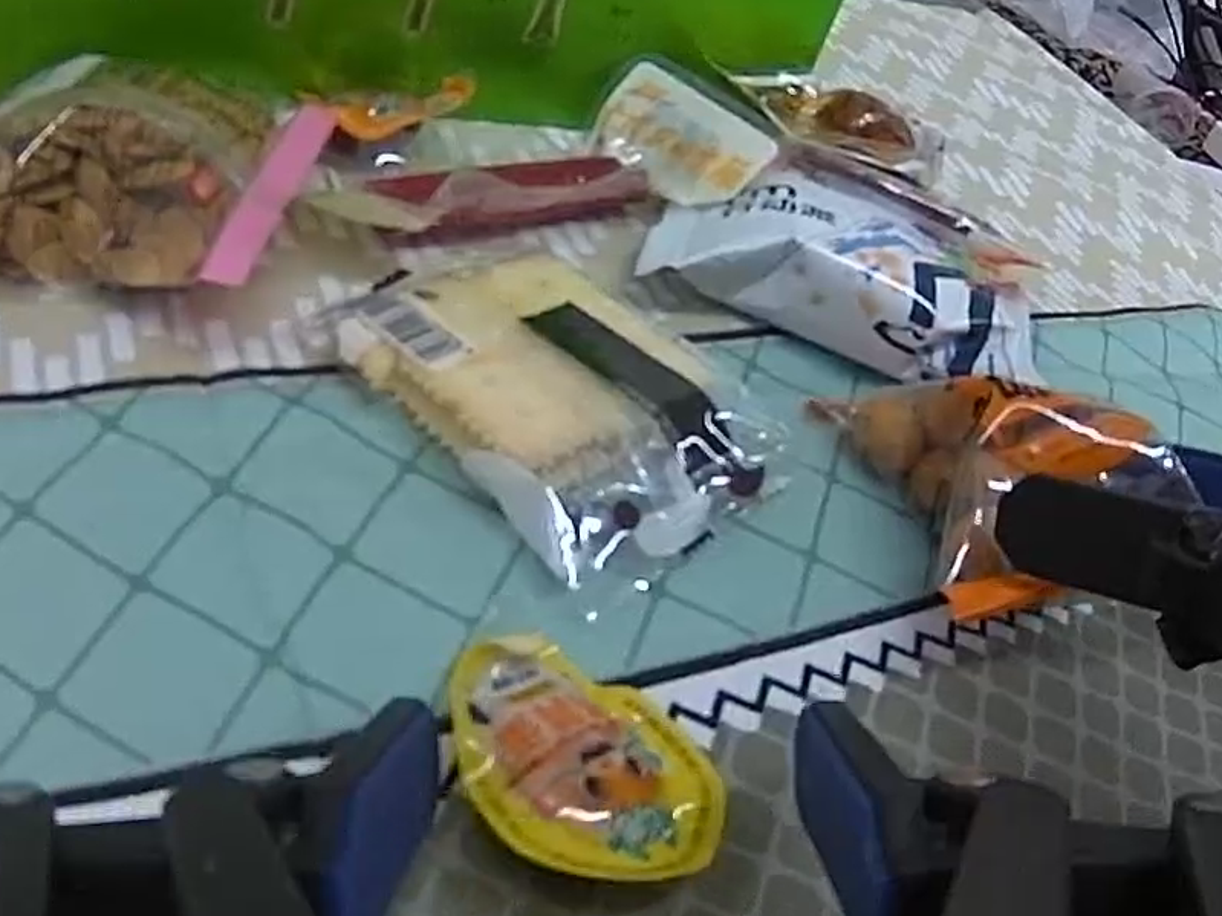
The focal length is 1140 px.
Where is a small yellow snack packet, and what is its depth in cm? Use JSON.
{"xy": [571, 760], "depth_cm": 15.9}
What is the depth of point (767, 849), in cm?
17.2
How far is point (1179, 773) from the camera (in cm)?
21.4
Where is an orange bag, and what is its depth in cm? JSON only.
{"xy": [979, 427], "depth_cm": 22.8}
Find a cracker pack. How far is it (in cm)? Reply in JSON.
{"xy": [522, 380], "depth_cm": 21.6}
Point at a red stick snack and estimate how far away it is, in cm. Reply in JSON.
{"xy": [508, 190], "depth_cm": 26.3}
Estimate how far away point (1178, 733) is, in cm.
22.1
